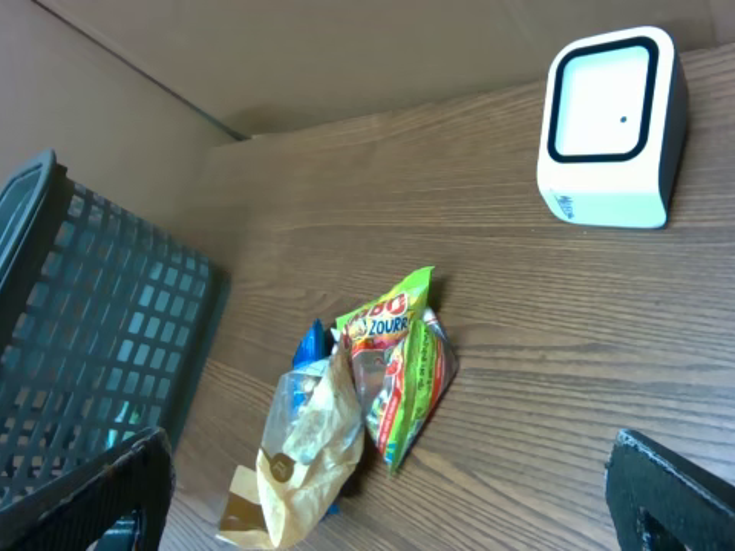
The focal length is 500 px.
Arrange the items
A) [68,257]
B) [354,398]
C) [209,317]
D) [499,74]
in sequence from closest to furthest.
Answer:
1. [354,398]
2. [499,74]
3. [68,257]
4. [209,317]

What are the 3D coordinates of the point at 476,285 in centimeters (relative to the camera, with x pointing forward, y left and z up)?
(45.4, -10.1, -0.9)

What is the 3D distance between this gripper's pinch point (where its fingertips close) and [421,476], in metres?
0.357

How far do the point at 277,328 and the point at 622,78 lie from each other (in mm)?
465

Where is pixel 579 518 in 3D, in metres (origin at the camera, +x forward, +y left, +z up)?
(0.329, -0.144, -0.164)

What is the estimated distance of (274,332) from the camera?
2.095ft

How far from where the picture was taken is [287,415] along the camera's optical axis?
413mm

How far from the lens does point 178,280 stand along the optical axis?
2.244 ft

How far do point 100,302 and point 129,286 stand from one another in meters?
0.039

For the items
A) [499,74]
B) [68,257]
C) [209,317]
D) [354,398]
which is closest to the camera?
[354,398]

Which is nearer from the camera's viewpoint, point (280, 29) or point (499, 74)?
point (499, 74)

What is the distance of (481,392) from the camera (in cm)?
41.1

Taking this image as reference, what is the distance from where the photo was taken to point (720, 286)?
12.60 inches

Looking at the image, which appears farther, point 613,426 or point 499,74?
point 499,74

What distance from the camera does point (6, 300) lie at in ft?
1.718

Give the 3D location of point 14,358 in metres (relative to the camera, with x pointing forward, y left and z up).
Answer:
(0.539, 0.374, -0.089)

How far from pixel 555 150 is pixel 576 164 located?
0.070ft

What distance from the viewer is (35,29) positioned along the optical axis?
0.845 meters

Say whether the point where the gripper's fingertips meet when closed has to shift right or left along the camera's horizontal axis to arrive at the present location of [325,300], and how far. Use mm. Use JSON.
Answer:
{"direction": "left", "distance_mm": 53}

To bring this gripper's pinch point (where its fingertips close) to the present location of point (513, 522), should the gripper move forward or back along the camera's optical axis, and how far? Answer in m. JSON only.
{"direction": "forward", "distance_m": 0.262}

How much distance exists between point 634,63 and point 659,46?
17 mm

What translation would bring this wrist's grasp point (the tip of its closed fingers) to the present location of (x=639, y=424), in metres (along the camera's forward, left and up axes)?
(0.229, -0.179, -0.066)

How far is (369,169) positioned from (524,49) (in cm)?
23.3

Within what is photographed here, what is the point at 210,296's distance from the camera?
2.375 feet

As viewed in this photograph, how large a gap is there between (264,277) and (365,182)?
0.201 meters

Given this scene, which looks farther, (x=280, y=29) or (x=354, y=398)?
(x=280, y=29)

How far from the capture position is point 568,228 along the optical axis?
0.411 meters
